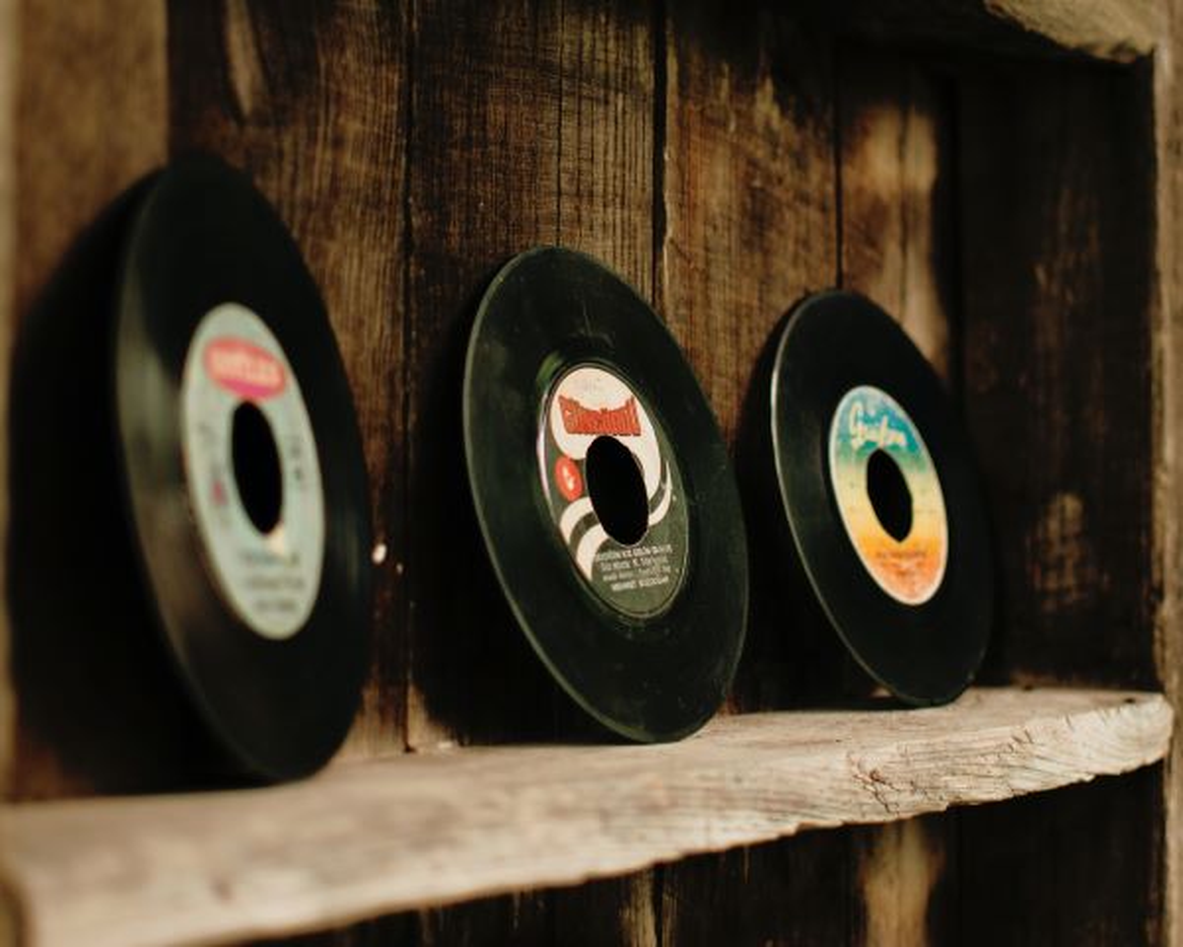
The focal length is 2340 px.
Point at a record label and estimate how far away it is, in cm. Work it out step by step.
Location: (245, 460)
Edges: (225, 306), (280, 638)
Apparent size = sqrt((280 - 225)^2 + (638 - 306)^2) = 337 px
Physical size: about 9.1 cm
Distance = focal length * physical size / apparent size = 2340 * 9.1 / 337 = 63.2 cm
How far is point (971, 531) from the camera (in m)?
0.92
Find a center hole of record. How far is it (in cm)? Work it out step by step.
Location: (257, 466)
Edges: (245, 401), (269, 531)
Apparent size = sqrt((269 - 245)^2 + (531 - 401)^2) = 132 px
Physical size: about 3.7 cm
Distance = focal length * physical size / apparent size = 2340 * 3.7 / 132 = 65.6 cm
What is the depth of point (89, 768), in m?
0.61
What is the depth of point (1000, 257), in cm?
96.6
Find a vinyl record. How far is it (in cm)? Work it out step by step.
Location: (245, 466)
Edges: (192, 158), (292, 774)
Apparent size = sqrt((292 - 192)^2 + (774 - 158)^2) = 624 px
Physical size: about 16.6 cm
Distance = focal length * physical size / apparent size = 2340 * 16.6 / 624 = 62.2 cm
